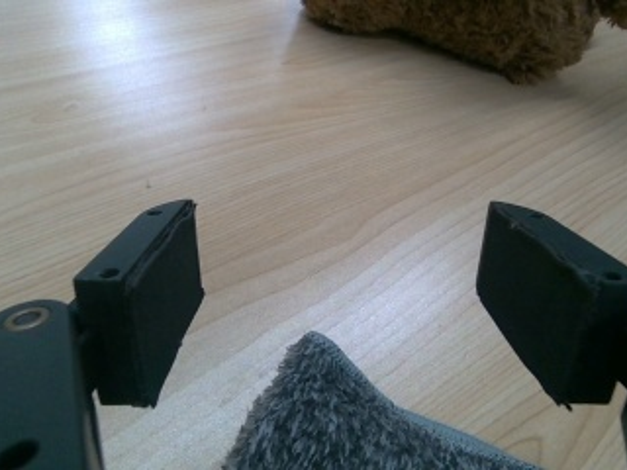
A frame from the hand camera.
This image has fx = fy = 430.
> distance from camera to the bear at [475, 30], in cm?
approximately 34.8 cm
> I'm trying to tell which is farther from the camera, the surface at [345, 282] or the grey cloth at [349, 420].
the surface at [345, 282]
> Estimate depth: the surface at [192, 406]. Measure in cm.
approximately 16.7 cm
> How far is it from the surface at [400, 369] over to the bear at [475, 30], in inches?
approximately 11.6 in
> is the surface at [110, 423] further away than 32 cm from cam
no
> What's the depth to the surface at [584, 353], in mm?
approximately 74 mm
